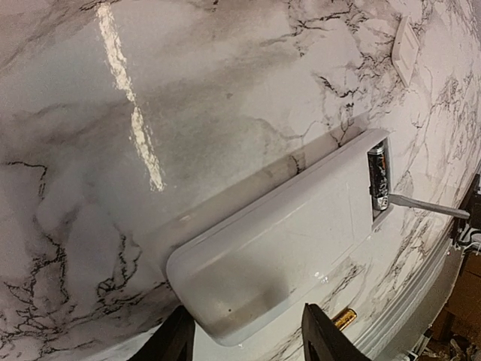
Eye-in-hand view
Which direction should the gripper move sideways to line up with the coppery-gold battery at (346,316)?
right

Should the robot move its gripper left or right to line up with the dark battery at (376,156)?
right

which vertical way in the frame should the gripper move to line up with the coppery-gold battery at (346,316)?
down

